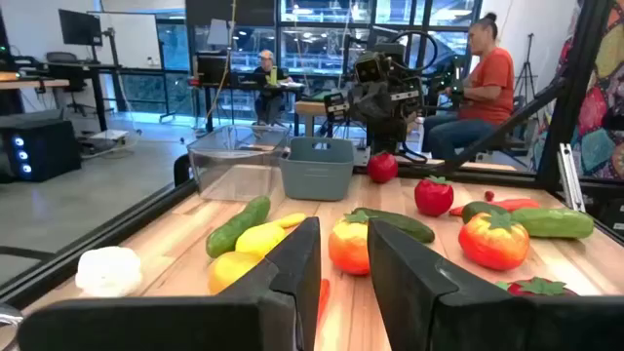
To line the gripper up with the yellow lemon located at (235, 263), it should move 9.1 centimetres left and 13.4 centimetres down.
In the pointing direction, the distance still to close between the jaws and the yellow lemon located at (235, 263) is 17.3 centimetres.
